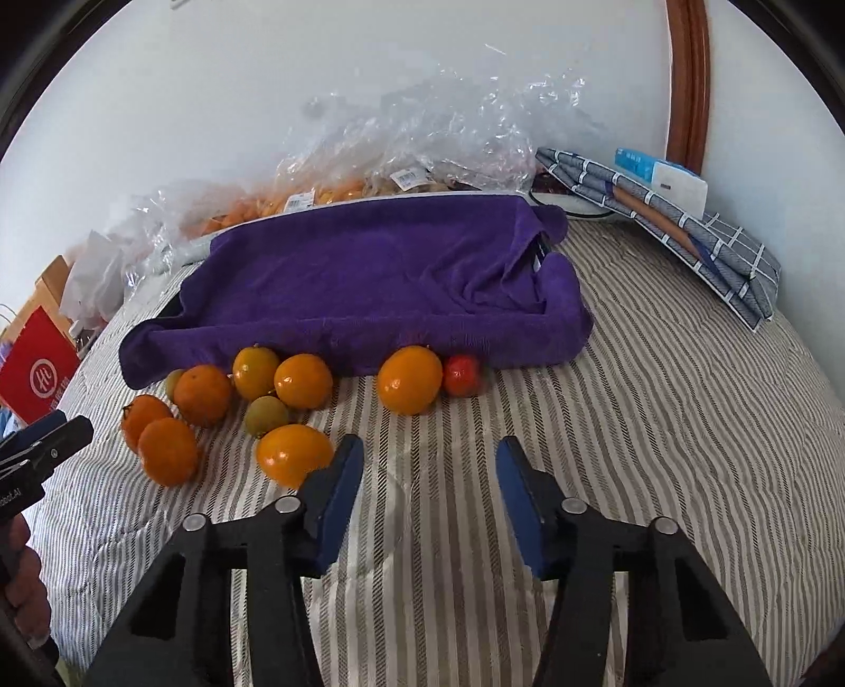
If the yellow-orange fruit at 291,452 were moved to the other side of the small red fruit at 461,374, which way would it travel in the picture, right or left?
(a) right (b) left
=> a
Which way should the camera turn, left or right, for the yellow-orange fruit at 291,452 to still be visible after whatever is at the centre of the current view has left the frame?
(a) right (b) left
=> b
